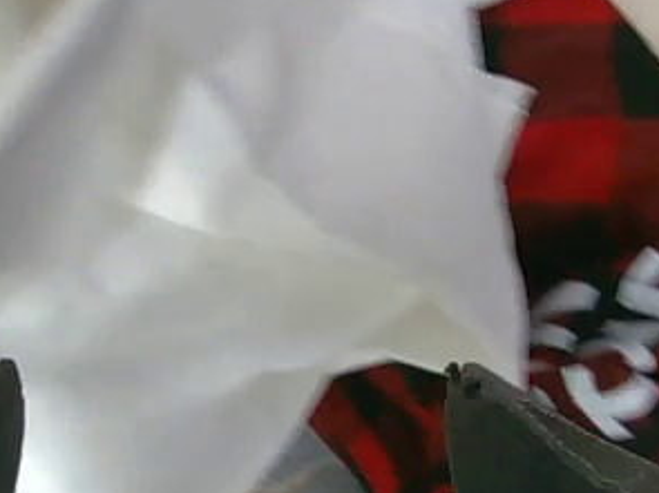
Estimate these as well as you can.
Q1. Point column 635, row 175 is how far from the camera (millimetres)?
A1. about 325 millimetres

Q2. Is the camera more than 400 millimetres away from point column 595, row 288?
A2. nope

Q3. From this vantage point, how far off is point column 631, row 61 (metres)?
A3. about 0.327 metres

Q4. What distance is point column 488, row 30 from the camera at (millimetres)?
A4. about 320 millimetres

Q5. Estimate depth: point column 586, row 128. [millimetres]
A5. about 324 millimetres

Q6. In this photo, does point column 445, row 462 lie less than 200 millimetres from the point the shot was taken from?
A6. nope

